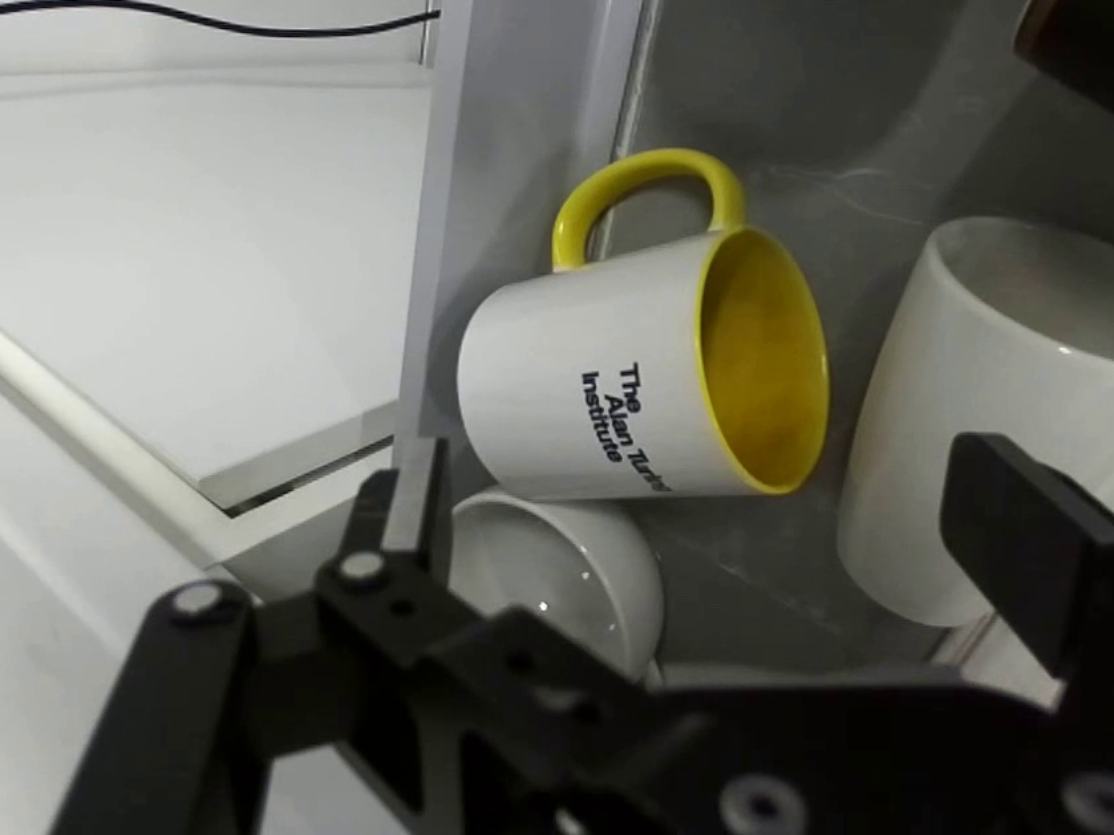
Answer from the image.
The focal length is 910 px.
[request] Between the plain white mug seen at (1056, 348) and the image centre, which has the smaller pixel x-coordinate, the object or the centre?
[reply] The centre.
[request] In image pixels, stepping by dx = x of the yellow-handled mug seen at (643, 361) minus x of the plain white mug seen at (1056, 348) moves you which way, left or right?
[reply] Left.
